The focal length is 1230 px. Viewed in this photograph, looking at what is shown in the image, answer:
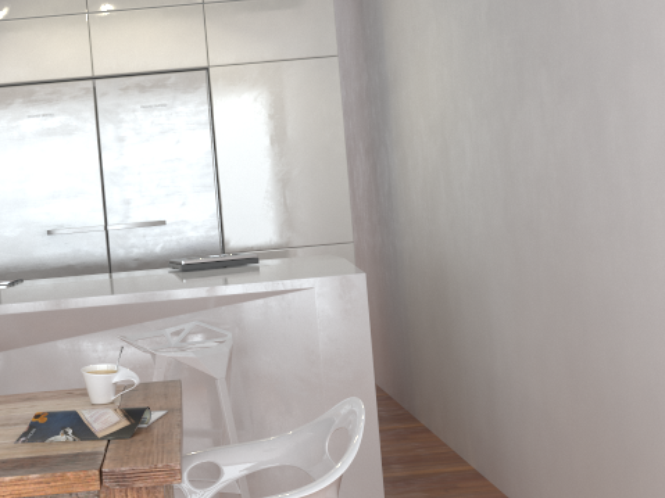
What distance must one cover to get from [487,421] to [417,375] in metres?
1.39

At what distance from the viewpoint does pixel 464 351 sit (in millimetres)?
5050

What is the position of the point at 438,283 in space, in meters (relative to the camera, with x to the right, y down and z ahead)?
(0.45, 0.15, 5.44)

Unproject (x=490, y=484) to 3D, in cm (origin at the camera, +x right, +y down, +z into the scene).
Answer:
(59, 89, 476)

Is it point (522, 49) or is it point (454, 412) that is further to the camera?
point (454, 412)

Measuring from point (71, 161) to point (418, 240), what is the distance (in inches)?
67.3

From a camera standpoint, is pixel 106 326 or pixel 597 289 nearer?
pixel 597 289

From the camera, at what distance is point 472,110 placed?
456 centimetres

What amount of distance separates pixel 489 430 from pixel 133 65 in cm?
250

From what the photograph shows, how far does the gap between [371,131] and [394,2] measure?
1130mm

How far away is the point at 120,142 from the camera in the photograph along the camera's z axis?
5.93m

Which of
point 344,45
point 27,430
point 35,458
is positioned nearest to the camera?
point 35,458

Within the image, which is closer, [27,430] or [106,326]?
[27,430]

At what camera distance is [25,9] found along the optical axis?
5.84 m

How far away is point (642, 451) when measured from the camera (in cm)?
317

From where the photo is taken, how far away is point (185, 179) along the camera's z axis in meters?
5.97

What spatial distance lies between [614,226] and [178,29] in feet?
10.6

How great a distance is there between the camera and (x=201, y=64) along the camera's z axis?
235 inches

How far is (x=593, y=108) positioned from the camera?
3.29 meters

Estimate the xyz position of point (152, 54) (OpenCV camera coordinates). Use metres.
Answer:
(-0.88, -0.95, 5.92)

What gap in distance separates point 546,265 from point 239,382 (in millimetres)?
1073

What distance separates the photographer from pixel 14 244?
5.88 m

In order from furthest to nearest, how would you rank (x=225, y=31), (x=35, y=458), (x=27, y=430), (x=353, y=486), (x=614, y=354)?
(x=225, y=31)
(x=353, y=486)
(x=614, y=354)
(x=27, y=430)
(x=35, y=458)
